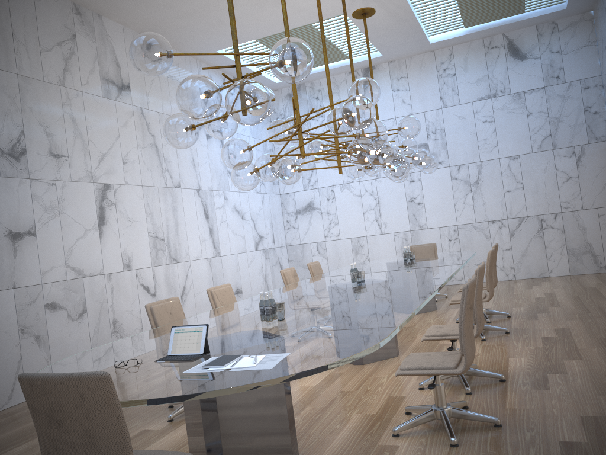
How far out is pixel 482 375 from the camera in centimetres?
445

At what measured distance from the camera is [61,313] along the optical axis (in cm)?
638

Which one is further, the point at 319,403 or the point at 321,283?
the point at 321,283

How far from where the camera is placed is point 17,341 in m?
5.79

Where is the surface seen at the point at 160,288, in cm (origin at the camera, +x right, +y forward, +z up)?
(-221, 814, -95)

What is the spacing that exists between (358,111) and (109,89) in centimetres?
482

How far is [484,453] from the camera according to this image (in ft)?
10.2

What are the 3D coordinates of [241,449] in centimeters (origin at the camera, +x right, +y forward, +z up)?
(-35, 296, -125)

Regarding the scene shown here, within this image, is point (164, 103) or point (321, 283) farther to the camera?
point (164, 103)

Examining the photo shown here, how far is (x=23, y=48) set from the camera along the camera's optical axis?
20.8 feet

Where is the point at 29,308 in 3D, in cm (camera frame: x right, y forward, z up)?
(-312, 598, -92)

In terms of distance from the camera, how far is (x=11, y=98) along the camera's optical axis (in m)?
6.11

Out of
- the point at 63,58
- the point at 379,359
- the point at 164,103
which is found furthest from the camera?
the point at 164,103

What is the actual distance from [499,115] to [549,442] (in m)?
8.75

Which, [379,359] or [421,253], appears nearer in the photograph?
[379,359]

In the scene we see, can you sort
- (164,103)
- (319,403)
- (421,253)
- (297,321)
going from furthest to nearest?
1. (421,253)
2. (164,103)
3. (319,403)
4. (297,321)

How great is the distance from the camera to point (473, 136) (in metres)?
10.9

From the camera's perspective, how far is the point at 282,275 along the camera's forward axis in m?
7.25

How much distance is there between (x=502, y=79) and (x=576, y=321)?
610cm

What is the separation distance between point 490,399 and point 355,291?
1.51 metres

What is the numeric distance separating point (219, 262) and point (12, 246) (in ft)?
14.1

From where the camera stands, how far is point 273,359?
2.56 meters

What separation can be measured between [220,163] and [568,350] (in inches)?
280
